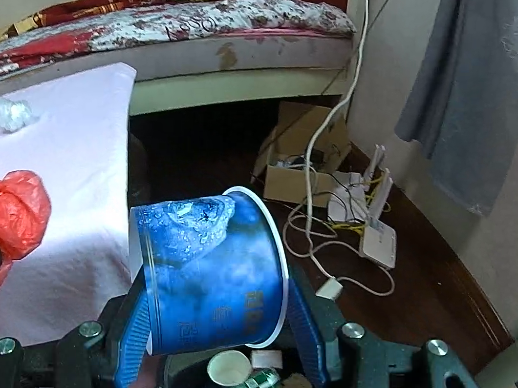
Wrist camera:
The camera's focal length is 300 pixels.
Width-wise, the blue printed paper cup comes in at 5.2cm.
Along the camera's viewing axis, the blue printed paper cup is 10.5cm out.
